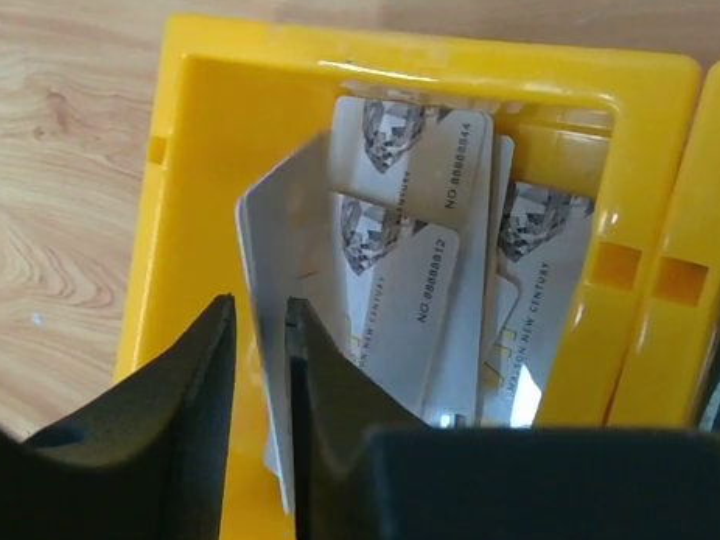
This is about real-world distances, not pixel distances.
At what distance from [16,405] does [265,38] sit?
0.931 feet

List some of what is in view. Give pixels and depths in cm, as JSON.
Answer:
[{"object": "yellow plastic bin", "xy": [384, 45], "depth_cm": 13.1}]

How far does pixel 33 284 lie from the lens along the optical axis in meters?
0.329

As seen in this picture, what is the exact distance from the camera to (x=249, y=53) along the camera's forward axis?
0.148 metres

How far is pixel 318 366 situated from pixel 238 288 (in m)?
0.100

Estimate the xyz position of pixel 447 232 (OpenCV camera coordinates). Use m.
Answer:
(0.024, -0.011, 0.191)

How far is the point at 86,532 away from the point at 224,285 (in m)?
0.147

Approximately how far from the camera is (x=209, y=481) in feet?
0.319

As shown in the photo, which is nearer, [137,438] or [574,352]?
[137,438]

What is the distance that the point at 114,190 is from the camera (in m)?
0.292

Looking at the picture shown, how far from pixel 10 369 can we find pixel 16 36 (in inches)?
6.96

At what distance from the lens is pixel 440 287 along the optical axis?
194 mm

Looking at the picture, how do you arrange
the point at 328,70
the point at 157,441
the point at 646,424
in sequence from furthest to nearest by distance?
the point at 328,70, the point at 646,424, the point at 157,441

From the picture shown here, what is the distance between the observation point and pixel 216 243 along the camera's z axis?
0.606ft

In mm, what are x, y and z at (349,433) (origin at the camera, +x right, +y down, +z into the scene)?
(-1, 19, 78)

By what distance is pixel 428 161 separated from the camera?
198 mm

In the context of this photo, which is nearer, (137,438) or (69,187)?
(137,438)

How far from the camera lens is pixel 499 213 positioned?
0.192 meters
